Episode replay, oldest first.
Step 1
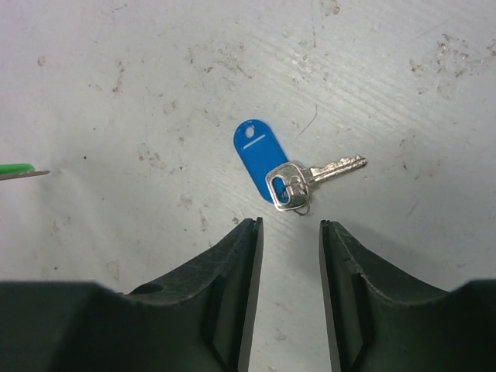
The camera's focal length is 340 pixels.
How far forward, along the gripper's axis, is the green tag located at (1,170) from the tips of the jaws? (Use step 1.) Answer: 57 millimetres
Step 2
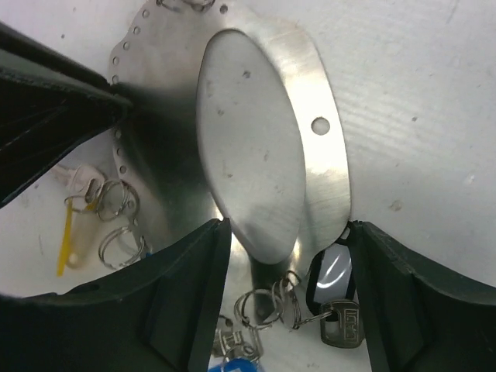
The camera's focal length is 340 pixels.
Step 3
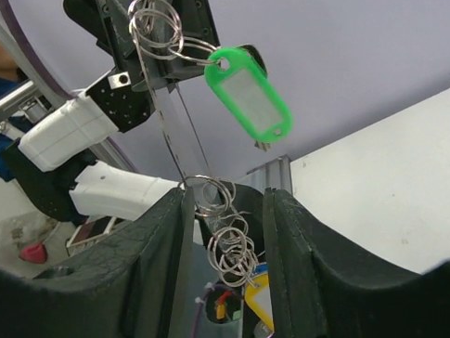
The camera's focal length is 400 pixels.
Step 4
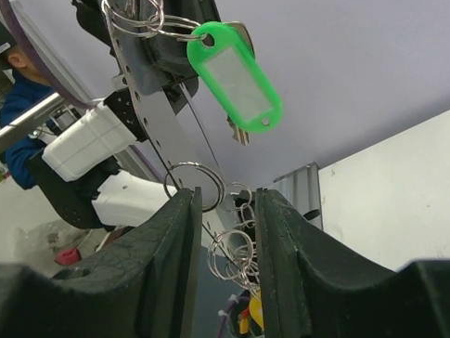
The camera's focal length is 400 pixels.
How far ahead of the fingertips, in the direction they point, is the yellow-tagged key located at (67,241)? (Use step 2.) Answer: 16 millimetres
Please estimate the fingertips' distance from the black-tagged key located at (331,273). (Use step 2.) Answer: 31 millimetres
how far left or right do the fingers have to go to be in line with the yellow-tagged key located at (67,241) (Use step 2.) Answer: 129 millimetres left
